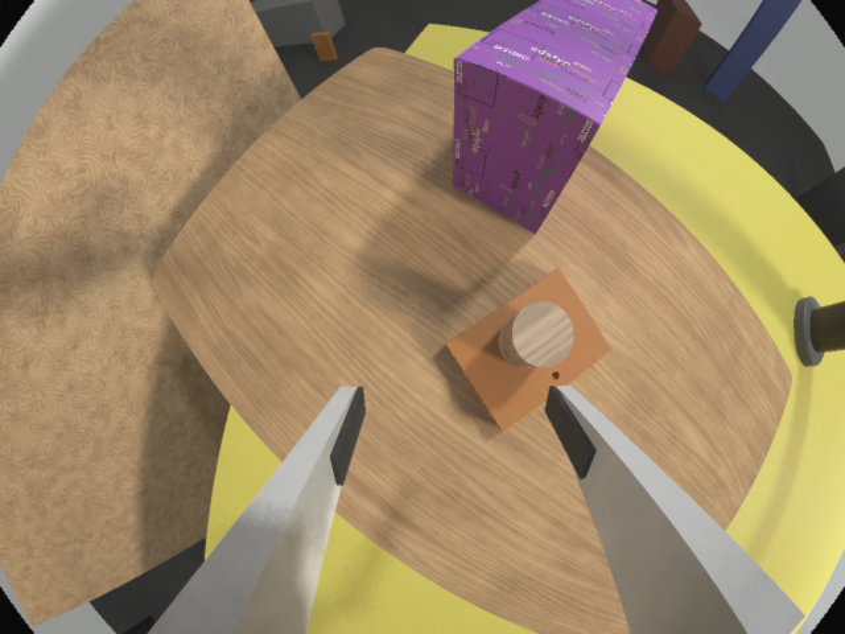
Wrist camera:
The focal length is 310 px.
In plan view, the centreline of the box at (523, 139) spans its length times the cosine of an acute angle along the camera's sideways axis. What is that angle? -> 55°
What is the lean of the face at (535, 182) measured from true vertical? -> 0°
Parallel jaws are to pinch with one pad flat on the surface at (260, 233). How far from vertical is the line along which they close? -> 0°
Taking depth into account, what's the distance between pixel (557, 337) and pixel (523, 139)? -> 11 cm
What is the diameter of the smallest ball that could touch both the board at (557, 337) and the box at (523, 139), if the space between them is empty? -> 3 cm
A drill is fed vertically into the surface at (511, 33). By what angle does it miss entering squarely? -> 0°
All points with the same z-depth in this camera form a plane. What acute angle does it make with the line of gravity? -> 80°
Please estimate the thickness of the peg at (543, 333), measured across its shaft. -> 3 cm
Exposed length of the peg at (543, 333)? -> 4 cm
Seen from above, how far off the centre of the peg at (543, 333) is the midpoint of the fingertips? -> 5 cm
